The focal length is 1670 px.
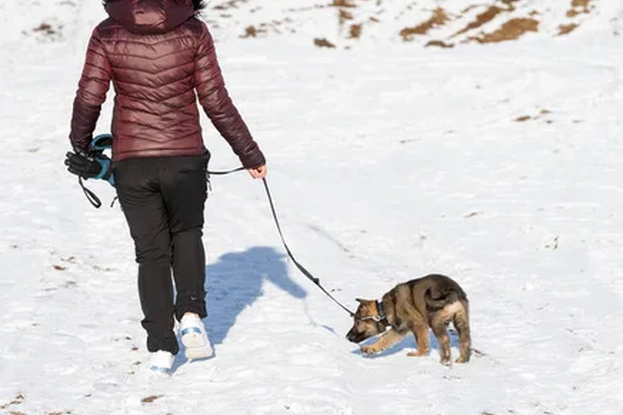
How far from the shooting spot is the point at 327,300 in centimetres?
1636

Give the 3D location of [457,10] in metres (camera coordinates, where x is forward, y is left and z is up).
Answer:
(48.03, -4.24, 5.70)

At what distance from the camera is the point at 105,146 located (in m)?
11.2

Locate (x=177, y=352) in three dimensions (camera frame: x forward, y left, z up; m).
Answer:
(11.70, 0.93, -1.02)

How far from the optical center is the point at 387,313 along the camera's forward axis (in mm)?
13686

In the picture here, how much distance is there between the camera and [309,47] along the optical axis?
45.3 m

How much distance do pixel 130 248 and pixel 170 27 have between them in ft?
29.1

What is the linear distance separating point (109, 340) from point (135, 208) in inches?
92.8

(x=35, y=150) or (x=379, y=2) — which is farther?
(x=379, y=2)

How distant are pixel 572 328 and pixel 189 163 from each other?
4.83 meters

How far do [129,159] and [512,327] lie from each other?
5092 mm

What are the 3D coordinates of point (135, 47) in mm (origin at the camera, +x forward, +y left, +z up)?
(10367, 1096, 994)

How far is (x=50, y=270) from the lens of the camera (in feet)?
55.4

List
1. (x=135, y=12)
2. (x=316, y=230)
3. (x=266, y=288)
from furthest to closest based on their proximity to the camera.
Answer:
(x=316, y=230), (x=266, y=288), (x=135, y=12)

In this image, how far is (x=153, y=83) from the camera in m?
10.5

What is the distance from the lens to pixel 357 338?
13.5 metres

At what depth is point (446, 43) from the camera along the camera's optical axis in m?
45.2

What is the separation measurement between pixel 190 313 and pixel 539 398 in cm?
244

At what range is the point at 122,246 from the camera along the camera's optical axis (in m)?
19.2

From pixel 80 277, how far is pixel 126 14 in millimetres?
6854

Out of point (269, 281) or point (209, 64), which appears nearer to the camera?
point (209, 64)

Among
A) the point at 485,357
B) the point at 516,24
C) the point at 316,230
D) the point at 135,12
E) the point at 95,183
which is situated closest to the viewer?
the point at 135,12

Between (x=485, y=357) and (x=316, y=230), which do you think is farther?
(x=316, y=230)
